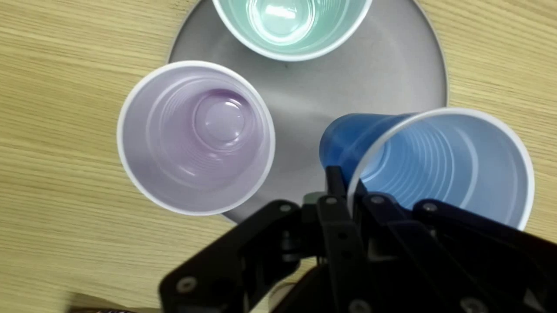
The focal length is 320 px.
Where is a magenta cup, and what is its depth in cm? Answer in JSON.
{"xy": [195, 134], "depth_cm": 30.1}
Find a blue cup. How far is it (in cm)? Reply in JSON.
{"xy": [452, 161], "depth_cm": 18.9}
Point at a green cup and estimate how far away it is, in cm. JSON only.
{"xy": [287, 31], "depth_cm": 29.2}
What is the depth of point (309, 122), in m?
0.314
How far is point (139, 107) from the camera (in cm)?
19.6
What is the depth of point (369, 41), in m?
0.301
